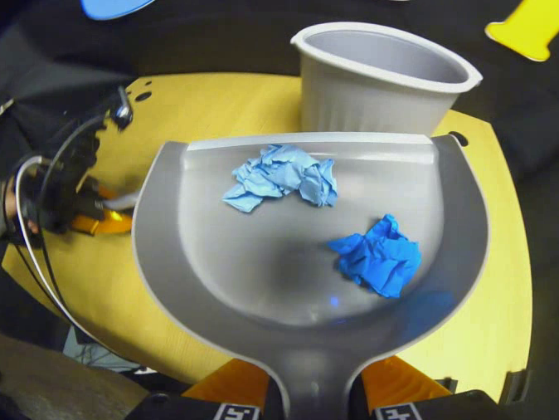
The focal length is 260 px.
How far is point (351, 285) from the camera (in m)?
0.16
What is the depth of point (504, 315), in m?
0.28
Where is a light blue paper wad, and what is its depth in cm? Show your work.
Position in the image: (280, 174)
Edges: (235, 180), (333, 173)
Apparent size = sqrt((333 - 235)^2 + (180 - 173)^2) = 98 px
Physical size ≈ 6.6 cm
Distance from the camera = focal length * physical size / apparent size = 260 * 6.6 / 98 = 17.5 cm
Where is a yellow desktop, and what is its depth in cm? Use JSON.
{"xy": [493, 309], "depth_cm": 28.0}
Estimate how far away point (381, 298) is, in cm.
15.1
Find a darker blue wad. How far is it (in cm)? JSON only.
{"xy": [379, 256], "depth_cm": 15.3}
